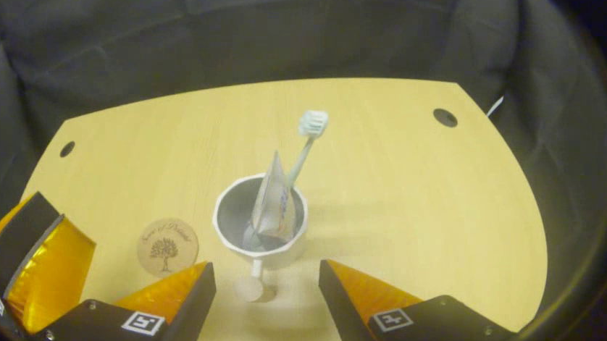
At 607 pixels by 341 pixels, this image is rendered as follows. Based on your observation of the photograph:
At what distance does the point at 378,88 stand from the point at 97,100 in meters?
0.749

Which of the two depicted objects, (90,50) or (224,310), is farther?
(90,50)

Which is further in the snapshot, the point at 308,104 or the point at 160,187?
the point at 308,104

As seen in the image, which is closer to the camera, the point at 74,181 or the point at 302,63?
the point at 74,181

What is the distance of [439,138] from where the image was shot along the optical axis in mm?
355

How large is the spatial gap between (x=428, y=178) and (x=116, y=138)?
0.560 m

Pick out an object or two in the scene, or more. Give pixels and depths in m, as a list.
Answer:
- coaster (167, 247): 0.231 m
- desk (398, 187): 0.297 m

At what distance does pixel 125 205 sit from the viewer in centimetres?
26.2

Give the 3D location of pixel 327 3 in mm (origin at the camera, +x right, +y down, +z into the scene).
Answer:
(66, -377, 351)

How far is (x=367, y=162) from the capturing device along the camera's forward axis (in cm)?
32.2

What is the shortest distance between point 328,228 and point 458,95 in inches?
19.66

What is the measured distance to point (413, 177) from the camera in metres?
0.307

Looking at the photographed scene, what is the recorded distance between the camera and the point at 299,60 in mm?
467

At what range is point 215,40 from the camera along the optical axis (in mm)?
395

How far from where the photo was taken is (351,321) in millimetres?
87

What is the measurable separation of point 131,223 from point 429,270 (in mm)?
390

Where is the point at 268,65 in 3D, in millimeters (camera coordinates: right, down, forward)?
(-72, -268, 469)

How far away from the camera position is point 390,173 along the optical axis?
0.311 metres
